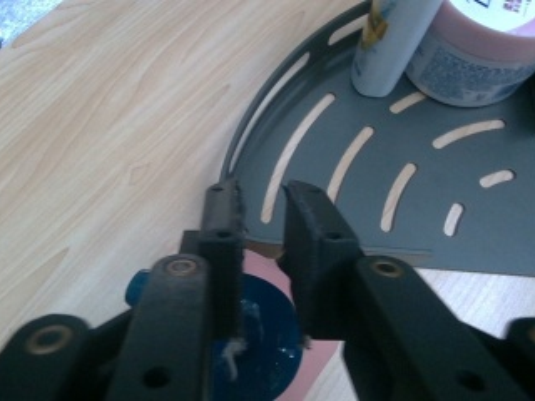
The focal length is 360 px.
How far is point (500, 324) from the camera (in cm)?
21.9
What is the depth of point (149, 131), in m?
0.29
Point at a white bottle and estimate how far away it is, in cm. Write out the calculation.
Position in the image: (387, 40)
Edges: (364, 26), (411, 52)
Span in the image = sqrt((411 - 364)^2 + (52 - 26)^2) = 54 px
Real span: about 3.5 cm
Distance from the camera = focal length * real span / span in the image = 360 * 3.5 / 54 = 23.3 cm
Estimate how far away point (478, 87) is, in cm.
24.7
